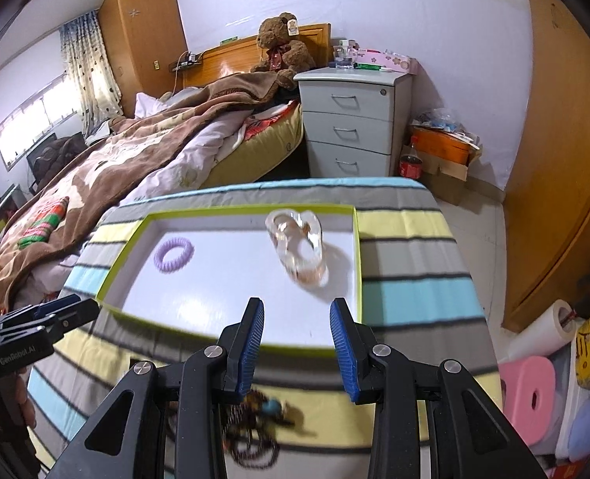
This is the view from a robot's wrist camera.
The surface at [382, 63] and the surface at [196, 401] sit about 122.0 centimetres from each other.
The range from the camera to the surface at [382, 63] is 82.0 centimetres.
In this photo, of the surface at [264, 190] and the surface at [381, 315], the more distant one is the surface at [264, 190].
